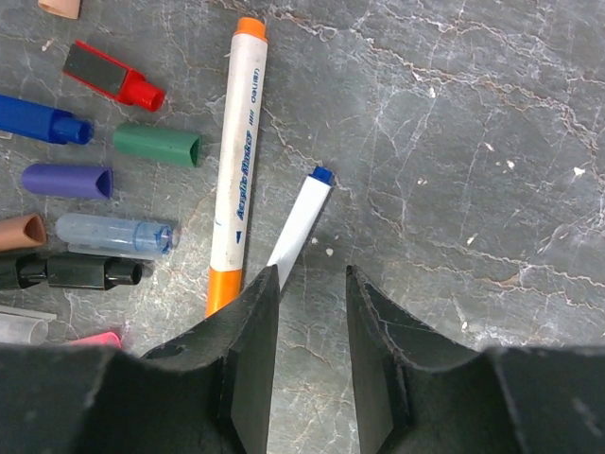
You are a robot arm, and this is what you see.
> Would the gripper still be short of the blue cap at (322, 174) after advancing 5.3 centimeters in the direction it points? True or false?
False.
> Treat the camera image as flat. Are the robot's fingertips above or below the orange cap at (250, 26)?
The robot's fingertips appear below the orange cap at (250, 26) in the camera image.
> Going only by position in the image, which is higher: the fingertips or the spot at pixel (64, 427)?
In the image, the fingertips appear higher than the spot at pixel (64, 427).
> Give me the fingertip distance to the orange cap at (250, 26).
Looks like 0.092 meters.
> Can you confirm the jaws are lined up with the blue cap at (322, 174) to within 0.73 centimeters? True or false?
False.
